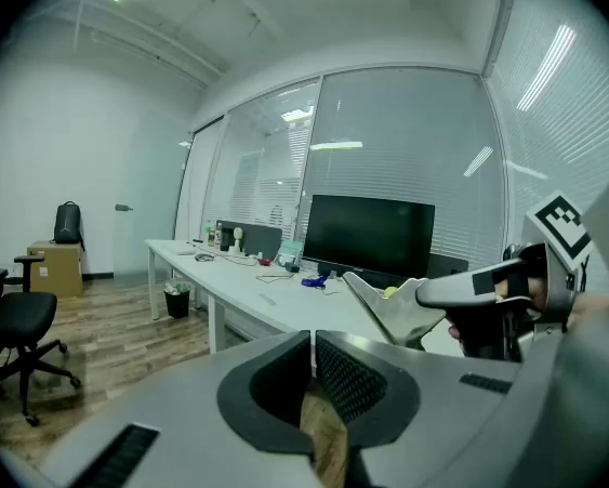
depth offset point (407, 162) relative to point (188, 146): -128.1 cm
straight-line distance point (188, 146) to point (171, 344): 268.4 cm
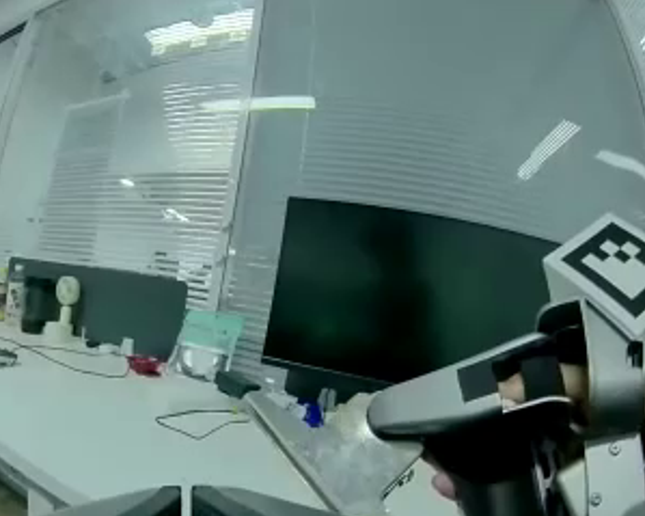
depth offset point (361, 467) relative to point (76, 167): -82.4 cm
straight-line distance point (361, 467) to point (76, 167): 132.7 cm
